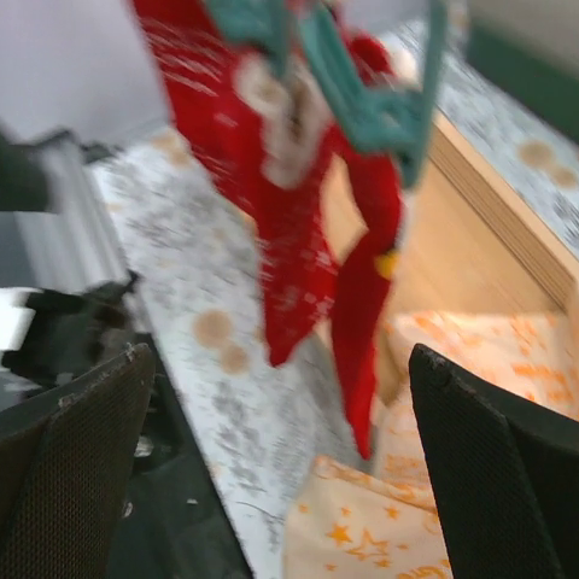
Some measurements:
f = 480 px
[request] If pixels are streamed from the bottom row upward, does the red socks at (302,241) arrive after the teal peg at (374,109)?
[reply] No
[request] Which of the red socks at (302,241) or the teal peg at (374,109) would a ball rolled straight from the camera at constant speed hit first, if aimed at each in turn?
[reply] The teal peg
